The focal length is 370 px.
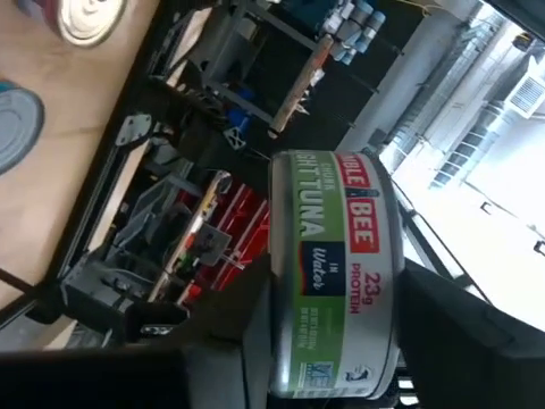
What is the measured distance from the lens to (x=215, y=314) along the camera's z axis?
0.069 metres

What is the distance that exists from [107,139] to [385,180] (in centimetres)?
53.8

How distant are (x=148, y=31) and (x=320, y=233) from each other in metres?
0.506

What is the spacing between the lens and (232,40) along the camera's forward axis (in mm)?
2721

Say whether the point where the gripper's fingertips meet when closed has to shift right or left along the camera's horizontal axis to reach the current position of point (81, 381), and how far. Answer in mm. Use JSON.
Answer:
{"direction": "left", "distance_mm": 37}

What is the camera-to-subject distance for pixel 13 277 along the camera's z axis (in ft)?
1.219

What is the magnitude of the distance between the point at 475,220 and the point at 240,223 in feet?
7.537

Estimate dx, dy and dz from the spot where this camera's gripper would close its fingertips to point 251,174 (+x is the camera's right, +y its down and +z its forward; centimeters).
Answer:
(-4.8, -6.3, 43.4)

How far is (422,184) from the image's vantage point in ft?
12.725

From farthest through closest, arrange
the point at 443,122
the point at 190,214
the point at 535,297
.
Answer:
the point at 443,122, the point at 190,214, the point at 535,297

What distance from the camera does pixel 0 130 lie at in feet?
1.033

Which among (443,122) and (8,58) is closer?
(8,58)

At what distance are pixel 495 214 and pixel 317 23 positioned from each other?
220.6cm

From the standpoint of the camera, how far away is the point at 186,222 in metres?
3.463

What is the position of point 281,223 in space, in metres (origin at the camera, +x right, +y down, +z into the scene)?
(0.002, 0.005, 0.096)

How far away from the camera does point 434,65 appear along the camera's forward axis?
4072 millimetres

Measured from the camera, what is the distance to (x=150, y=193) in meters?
2.322

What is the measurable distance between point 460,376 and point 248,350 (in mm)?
38

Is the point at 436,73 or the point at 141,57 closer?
the point at 141,57

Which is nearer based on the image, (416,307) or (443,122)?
(416,307)

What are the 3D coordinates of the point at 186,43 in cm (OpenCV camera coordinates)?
(-13.9, -26.3, 61.3)

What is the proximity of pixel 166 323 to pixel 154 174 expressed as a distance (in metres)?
2.284

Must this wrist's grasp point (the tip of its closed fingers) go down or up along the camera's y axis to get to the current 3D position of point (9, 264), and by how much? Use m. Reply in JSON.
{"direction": "down", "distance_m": 0.061}

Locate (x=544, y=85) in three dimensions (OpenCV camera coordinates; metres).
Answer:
(2.503, -1.094, 3.179)

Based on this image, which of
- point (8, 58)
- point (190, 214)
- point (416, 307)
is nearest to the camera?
point (416, 307)

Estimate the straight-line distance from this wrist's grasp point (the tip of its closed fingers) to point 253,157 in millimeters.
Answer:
439

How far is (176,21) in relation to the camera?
0.500 meters
